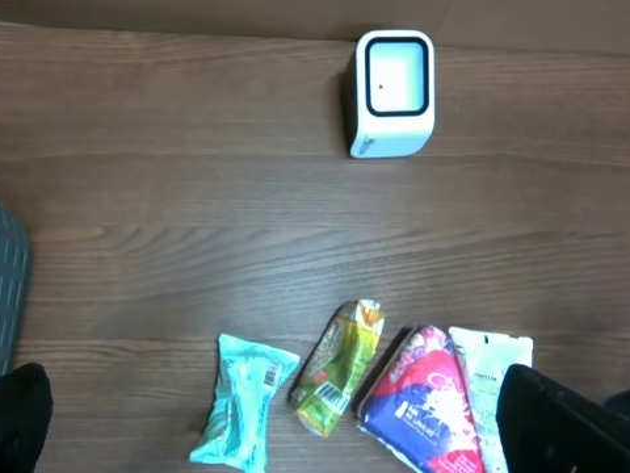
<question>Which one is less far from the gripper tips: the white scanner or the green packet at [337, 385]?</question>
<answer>the green packet</answer>
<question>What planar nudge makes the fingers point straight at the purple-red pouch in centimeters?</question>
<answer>right by 13.9 cm, down by 26.0 cm</answer>
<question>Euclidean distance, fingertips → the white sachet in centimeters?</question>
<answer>43.7 cm</answer>
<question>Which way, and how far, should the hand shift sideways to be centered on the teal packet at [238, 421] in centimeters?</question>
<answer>left by 3.0 cm</answer>
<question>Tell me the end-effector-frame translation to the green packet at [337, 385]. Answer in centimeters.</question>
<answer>right by 6.6 cm, down by 23.4 cm, forward by 23.3 cm</answer>
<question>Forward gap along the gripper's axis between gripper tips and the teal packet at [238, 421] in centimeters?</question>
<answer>22.2 cm</answer>
